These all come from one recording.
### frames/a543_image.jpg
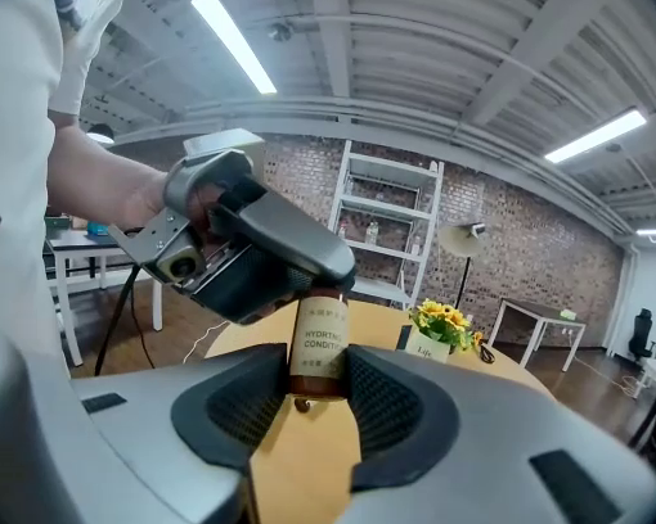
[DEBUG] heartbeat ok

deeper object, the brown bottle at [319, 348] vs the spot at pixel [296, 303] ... the spot at pixel [296, 303]
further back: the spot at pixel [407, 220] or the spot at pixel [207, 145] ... the spot at pixel [407, 220]
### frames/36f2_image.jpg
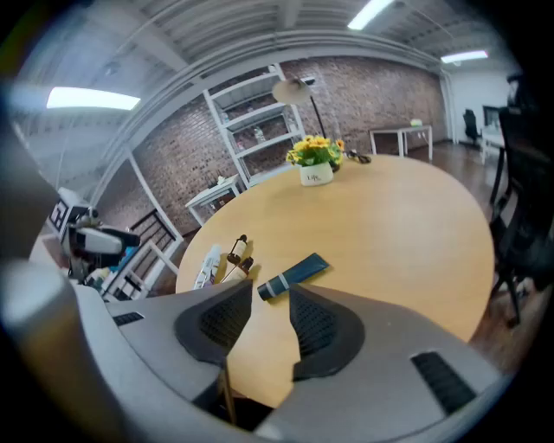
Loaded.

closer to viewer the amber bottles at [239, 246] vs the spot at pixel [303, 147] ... the amber bottles at [239, 246]
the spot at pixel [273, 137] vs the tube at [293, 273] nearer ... the tube at [293, 273]
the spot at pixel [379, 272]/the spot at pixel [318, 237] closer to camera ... the spot at pixel [379, 272]
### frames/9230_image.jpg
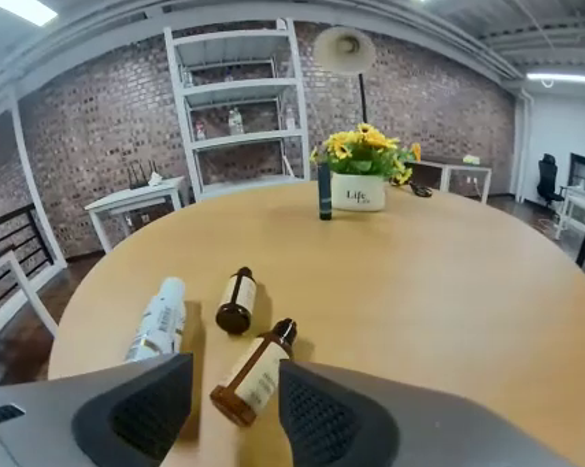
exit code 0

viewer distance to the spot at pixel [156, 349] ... 0.11 m
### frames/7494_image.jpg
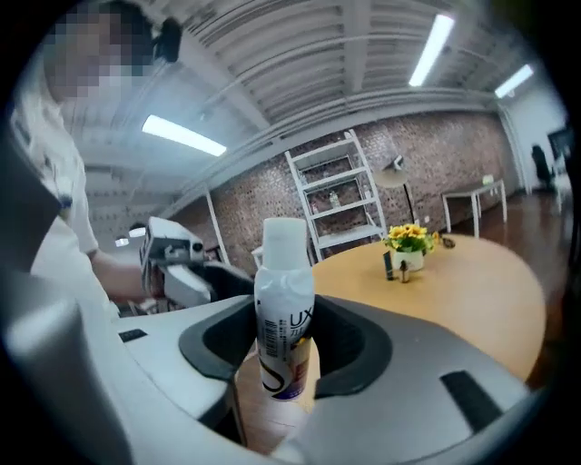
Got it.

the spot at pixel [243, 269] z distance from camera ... 3.10 m
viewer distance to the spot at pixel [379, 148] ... 2.00 m
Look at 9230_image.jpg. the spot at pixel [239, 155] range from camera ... 2.18 m
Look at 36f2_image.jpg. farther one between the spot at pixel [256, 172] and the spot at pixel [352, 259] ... the spot at pixel [256, 172]
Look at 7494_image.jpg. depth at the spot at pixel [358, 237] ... 1.73 m
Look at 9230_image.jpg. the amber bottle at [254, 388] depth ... 0.10 m
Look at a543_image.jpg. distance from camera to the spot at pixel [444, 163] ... 2.23 m
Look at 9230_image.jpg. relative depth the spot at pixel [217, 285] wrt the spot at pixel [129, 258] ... -0.07 m
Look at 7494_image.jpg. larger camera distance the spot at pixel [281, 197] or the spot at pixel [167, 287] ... the spot at pixel [281, 197]
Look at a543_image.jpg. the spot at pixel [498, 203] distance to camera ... 2.16 m
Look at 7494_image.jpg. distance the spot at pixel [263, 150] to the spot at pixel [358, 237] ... 2.42 m
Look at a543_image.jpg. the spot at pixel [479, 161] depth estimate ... 2.13 m
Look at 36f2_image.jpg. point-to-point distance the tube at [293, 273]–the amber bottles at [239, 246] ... 0.15 m
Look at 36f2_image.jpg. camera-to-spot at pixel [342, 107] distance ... 1.84 m
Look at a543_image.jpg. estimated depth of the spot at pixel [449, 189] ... 2.26 m
